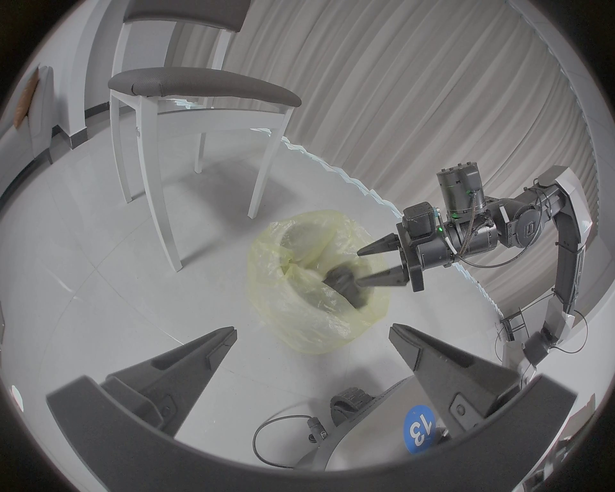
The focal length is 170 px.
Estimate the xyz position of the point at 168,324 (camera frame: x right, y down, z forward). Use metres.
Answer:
(-0.341, 0.189, 0.308)

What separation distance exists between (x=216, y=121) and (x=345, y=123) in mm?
1253

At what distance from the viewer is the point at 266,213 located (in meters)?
0.686

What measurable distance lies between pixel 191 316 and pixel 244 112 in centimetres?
47.9

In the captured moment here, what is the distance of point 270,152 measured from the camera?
1.451ft

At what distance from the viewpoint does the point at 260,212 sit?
674mm

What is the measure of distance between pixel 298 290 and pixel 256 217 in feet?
1.576

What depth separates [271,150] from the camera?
0.437 m

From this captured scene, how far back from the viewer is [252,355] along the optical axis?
1.188 feet

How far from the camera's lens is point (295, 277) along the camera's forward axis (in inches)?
10.14

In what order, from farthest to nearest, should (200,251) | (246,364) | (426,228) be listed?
(200,251)
(246,364)
(426,228)

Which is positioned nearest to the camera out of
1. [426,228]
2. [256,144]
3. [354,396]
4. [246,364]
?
[426,228]

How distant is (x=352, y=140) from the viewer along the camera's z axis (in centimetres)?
118.9

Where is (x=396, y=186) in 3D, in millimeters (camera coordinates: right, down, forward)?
(781, -539, 1318)

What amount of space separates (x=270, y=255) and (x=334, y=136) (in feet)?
4.392

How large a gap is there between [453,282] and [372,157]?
1359mm

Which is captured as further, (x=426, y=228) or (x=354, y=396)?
(x=354, y=396)

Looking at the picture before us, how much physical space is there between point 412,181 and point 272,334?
1529mm

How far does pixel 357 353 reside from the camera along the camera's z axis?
0.484 meters

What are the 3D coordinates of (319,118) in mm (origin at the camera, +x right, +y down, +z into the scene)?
(91, -1042, 1140)

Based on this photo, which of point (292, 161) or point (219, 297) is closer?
point (219, 297)

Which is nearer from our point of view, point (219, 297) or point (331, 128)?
point (219, 297)

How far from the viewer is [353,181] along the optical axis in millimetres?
1394
